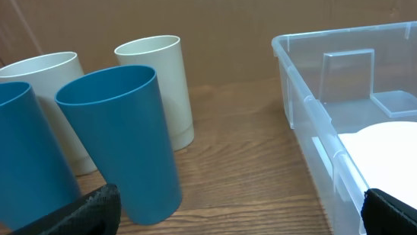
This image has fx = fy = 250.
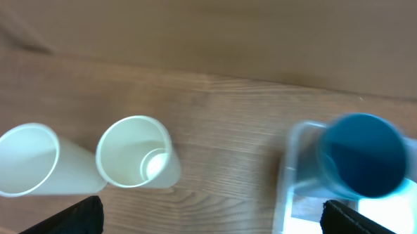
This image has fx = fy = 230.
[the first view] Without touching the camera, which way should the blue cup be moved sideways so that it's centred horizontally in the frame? Right
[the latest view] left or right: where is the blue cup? Right
